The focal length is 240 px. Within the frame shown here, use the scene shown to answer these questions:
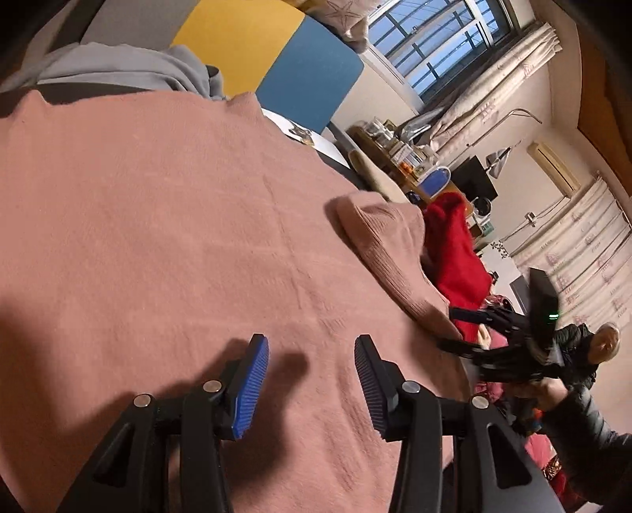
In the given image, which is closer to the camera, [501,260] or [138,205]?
[138,205]

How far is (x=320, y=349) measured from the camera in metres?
0.16

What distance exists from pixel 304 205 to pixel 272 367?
7.42 inches

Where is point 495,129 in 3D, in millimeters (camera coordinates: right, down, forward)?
(1636, -1290, 1389)

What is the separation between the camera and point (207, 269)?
5.64 inches

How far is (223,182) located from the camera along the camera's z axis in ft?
0.66

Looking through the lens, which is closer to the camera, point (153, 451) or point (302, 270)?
point (153, 451)

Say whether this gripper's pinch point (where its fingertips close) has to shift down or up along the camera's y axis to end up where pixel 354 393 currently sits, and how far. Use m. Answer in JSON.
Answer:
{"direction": "down", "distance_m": 0.046}

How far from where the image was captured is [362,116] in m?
1.25

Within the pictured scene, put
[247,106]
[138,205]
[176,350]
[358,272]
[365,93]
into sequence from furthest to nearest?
[365,93] → [247,106] → [358,272] → [138,205] → [176,350]

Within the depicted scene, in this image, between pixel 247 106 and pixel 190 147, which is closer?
pixel 190 147

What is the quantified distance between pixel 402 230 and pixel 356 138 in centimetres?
133.5

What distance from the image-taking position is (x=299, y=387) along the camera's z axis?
0.435 ft

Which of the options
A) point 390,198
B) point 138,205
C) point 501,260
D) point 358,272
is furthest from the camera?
point 501,260

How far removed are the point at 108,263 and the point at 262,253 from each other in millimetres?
111

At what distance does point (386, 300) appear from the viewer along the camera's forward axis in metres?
0.26

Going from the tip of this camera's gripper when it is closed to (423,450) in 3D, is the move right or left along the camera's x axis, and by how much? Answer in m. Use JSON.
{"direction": "right", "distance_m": 0.030}

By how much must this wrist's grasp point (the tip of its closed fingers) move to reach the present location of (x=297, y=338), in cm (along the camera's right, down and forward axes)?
(-0.8, 0.7, 2.4)

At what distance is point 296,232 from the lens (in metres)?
0.22

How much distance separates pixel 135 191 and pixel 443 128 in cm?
185.2

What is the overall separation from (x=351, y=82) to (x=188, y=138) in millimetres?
995

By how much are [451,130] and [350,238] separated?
5.602 feet

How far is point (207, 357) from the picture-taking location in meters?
0.11

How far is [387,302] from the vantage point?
0.25m

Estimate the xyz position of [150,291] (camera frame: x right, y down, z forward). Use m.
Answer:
(-0.086, 0.009, 0.111)

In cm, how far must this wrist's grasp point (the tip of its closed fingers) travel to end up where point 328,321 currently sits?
4.9

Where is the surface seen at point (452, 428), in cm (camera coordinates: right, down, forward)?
(4.7, 5.1, 5.9)
